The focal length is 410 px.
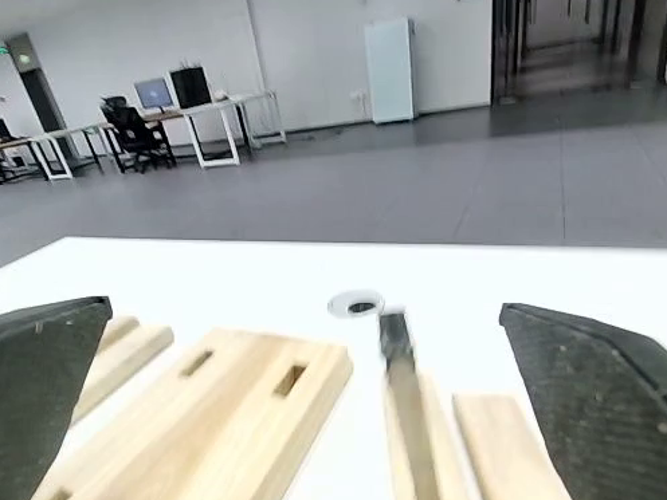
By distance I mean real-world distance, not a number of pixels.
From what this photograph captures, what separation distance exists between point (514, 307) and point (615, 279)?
0.34 m

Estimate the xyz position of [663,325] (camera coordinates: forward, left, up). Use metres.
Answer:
(0.305, -0.238, -0.055)

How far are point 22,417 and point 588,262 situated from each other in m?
0.44

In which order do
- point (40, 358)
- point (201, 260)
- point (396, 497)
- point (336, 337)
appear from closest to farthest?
point (40, 358), point (396, 497), point (336, 337), point (201, 260)

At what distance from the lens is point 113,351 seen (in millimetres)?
353

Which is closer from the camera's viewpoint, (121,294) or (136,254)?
(121,294)

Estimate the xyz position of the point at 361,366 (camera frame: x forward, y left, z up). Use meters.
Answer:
(0.312, -0.022, -0.091)

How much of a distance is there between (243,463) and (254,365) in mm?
85

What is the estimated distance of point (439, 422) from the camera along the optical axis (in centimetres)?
23.6

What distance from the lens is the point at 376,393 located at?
11.20 inches

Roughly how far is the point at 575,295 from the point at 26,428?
385 millimetres

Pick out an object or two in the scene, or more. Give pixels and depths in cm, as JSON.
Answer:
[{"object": "thin crossbar", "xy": [443, 472], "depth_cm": 20.6}]

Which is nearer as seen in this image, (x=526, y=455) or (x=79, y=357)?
(x=79, y=357)

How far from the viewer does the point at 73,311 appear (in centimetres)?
7.7

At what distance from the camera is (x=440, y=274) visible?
42.1 cm

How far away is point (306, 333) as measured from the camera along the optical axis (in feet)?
1.19

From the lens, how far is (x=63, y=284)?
56.1 cm

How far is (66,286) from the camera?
0.55 metres
